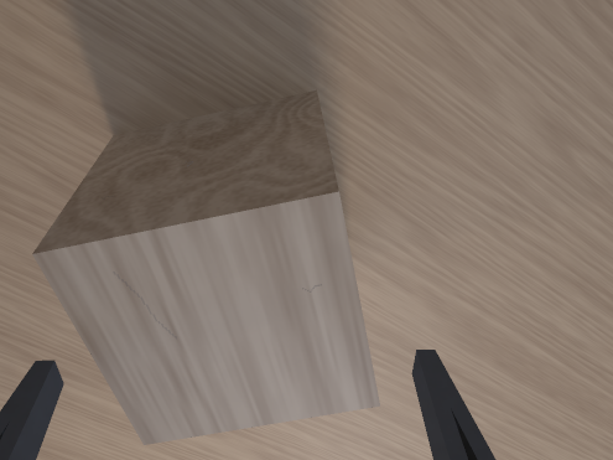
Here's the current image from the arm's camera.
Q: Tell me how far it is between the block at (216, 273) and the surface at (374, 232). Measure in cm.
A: ~7.6 centimetres
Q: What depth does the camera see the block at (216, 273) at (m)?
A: ~0.100 metres
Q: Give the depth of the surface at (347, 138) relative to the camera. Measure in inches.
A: ~5.8 inches
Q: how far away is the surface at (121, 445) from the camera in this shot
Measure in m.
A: ~0.215 metres
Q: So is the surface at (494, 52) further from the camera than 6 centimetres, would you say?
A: yes
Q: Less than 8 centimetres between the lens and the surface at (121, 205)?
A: no
